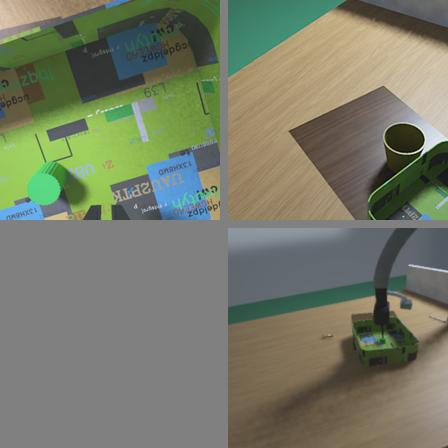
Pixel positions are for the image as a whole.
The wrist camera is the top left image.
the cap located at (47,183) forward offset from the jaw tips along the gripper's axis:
3.0 cm
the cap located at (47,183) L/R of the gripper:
left
